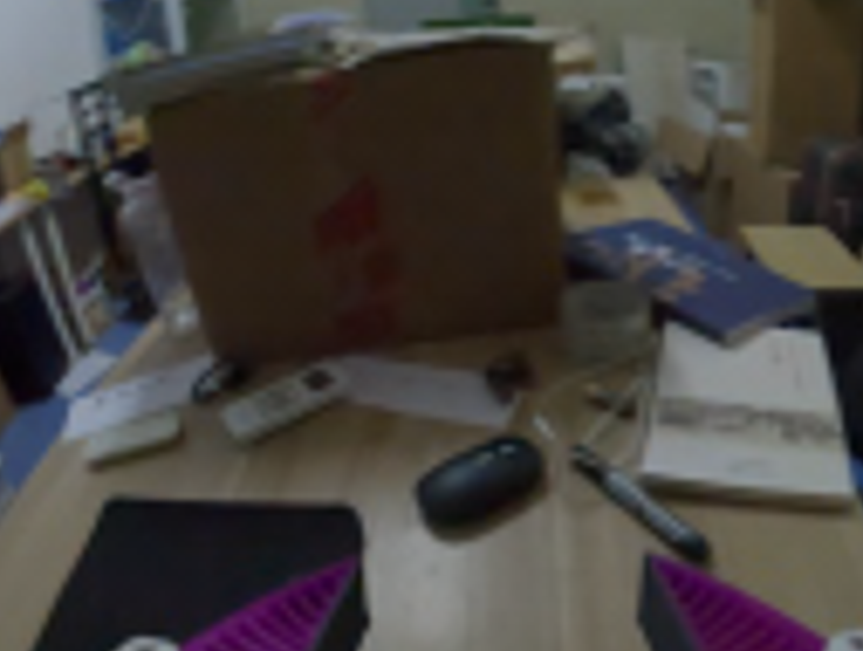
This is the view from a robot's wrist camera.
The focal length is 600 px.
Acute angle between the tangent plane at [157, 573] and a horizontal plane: 3 deg
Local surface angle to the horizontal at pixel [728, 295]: 6 deg
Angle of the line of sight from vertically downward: 61 deg
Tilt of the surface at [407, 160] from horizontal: 89 deg
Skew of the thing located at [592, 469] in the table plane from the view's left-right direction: 61 deg
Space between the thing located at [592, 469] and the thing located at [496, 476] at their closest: 0.029 m
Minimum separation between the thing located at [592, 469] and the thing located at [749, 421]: 0.009 m
